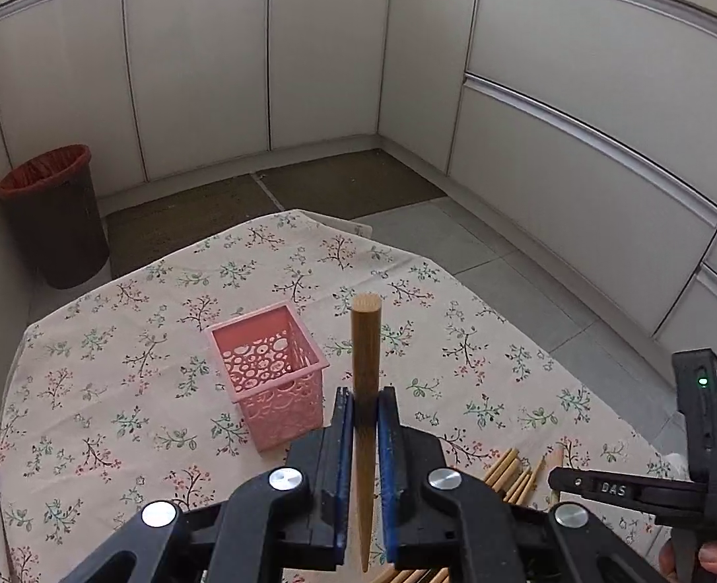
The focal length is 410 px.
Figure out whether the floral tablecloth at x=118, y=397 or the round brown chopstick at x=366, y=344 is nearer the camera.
the round brown chopstick
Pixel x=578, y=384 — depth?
41.2 cm
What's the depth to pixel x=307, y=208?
115.1 cm
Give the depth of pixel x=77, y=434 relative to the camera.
33.0 cm
